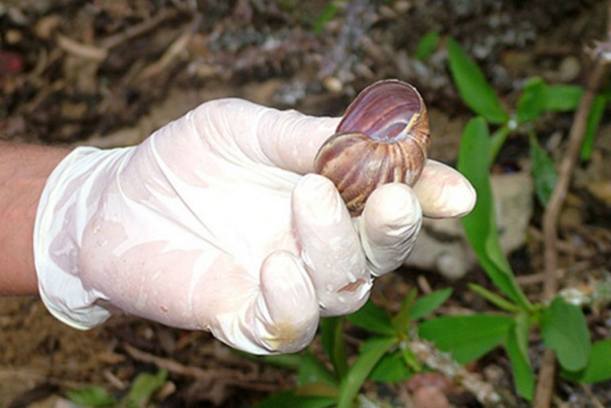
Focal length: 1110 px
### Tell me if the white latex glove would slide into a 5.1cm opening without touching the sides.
No.

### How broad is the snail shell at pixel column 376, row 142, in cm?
4.2

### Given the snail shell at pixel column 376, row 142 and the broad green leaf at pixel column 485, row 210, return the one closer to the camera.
snail shell

